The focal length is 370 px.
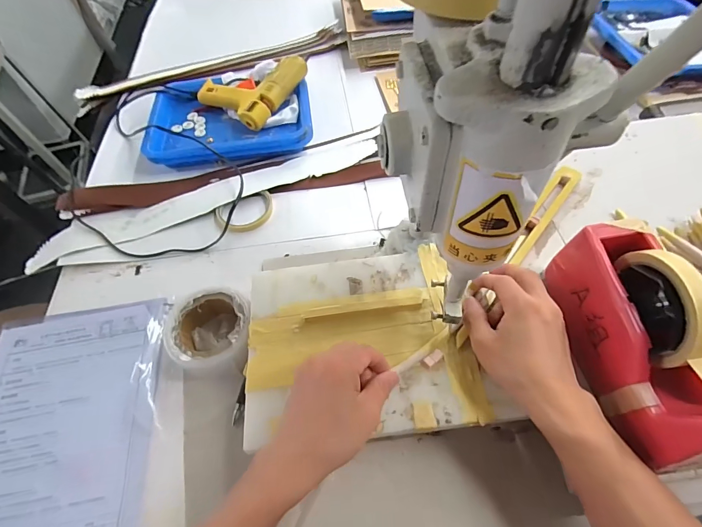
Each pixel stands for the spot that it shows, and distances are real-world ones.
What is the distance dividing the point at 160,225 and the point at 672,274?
613 millimetres

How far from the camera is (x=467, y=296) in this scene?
1.310ft

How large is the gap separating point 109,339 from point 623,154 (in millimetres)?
756

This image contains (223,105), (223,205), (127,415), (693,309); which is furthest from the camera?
(223,105)

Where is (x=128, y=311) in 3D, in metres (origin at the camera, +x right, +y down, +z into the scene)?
(-0.298, 0.064, 0.502)

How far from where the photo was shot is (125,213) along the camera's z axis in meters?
0.578

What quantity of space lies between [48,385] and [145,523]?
21.3 cm

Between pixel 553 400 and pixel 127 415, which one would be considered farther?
pixel 127 415

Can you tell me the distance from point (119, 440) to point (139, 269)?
9.09 inches

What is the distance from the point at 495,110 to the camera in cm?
17.5

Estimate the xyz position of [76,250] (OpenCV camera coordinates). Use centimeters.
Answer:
(-39.2, -1.9, 53.4)

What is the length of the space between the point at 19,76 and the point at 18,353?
1.428 metres

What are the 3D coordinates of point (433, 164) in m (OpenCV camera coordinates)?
(0.049, -0.058, 0.220)

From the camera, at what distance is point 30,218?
1219mm

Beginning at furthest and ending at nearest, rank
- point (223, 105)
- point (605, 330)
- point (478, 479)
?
point (223, 105) → point (478, 479) → point (605, 330)

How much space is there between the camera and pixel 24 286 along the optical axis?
52.29 inches

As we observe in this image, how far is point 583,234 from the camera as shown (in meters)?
0.353

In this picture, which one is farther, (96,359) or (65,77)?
(65,77)

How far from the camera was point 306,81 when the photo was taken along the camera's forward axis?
28.68 inches

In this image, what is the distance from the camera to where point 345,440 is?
0.298 meters

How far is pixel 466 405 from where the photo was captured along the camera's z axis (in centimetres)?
35.7

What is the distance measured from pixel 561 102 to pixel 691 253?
1.215 feet

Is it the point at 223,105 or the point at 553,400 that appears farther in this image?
the point at 223,105
